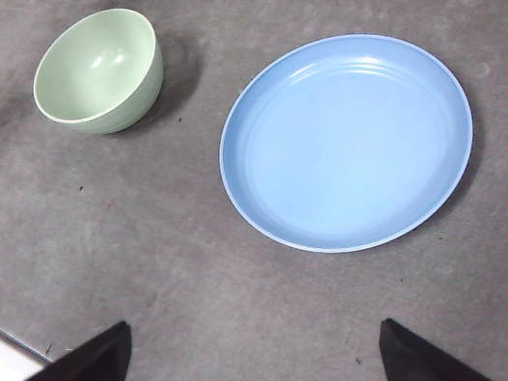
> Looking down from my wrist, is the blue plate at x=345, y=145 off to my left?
no
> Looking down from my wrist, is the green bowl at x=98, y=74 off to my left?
yes
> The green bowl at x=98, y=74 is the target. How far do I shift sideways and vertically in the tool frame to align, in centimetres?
Go 17.0 centimetres left and 5.8 centimetres up.
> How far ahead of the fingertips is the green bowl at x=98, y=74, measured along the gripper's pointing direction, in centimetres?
It's 39.9 centimetres.
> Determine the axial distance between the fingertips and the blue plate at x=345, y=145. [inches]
Looks like 10.6 inches.
